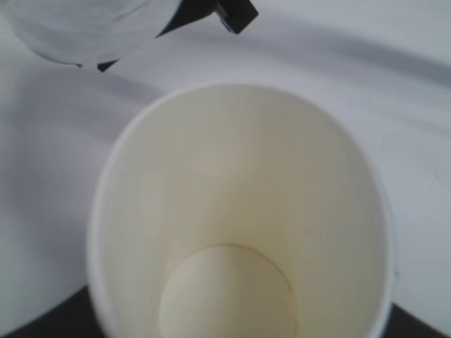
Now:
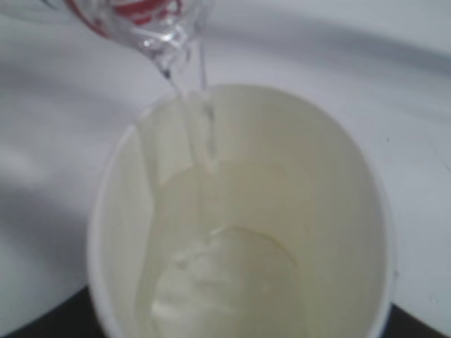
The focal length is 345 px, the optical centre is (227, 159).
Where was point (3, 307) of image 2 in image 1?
[32, 276]
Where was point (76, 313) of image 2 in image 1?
on the gripper
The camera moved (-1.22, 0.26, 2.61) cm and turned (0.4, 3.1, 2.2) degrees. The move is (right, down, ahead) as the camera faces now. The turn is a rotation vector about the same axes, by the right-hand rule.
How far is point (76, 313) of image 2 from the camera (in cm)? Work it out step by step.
In image 1: it moves with the camera, so can't triangulate
Estimated depth ≈ 7.2 cm
